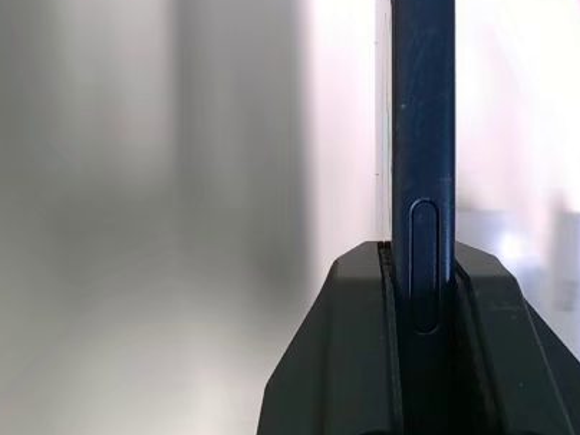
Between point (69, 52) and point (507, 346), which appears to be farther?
point (69, 52)

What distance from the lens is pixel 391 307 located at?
7.4cm

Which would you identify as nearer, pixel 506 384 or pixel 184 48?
pixel 506 384

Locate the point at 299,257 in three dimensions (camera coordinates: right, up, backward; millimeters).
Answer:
(3, -12, -166)

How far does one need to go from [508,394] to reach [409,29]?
4.9 centimetres

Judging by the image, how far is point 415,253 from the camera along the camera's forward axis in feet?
0.247

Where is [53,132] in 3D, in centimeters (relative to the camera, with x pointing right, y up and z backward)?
(-4.4, 1.6, -11.1)

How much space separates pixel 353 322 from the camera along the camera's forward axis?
0.232 feet

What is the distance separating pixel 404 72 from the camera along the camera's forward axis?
0.077 metres

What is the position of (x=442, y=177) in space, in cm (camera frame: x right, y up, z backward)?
(2.1, 0.5, -7.5)

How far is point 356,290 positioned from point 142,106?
2.85 inches

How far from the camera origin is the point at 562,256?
42.2 cm

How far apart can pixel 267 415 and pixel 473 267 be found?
1.41 inches

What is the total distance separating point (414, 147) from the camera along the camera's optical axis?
0.076m

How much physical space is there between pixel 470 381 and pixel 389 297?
1.5cm

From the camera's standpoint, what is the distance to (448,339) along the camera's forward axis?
0.245 feet

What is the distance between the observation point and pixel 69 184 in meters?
0.113

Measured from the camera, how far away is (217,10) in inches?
5.67

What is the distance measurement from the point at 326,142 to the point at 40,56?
0.296ft

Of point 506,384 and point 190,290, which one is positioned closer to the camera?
point 506,384
